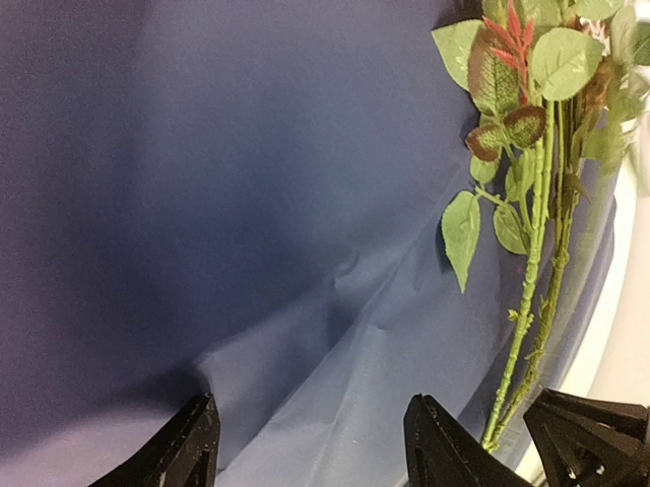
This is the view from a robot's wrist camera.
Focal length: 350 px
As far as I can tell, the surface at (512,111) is 12.6 centimetres from the camera.
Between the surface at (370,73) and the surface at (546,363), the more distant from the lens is the surface at (546,363).
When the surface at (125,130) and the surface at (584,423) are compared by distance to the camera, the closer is the surface at (125,130).
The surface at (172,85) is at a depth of 7.7 centimetres.
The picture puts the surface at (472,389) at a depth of 18.1 centimetres.
